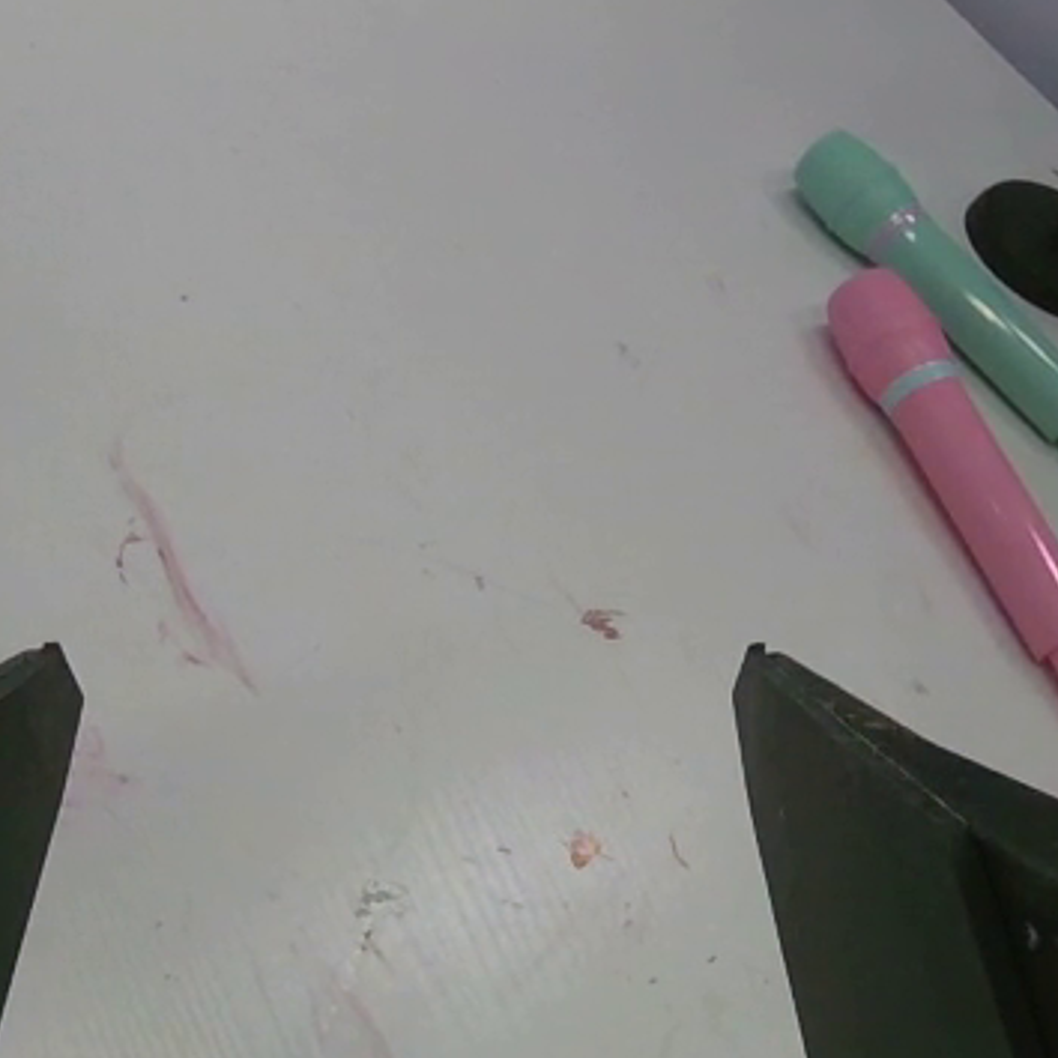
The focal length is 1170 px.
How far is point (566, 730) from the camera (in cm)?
42.0
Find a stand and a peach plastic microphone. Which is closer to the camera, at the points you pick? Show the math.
Stand: at (1047, 243), depth ≈ 68.1 cm
Peach plastic microphone: at (895, 348), depth ≈ 54.5 cm
Comparison: 54.5 < 68.1
Answer: peach plastic microphone
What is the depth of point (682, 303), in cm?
57.6
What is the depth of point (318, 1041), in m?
0.337
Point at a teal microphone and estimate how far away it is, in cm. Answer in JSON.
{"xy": [853, 189], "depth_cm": 61.8}
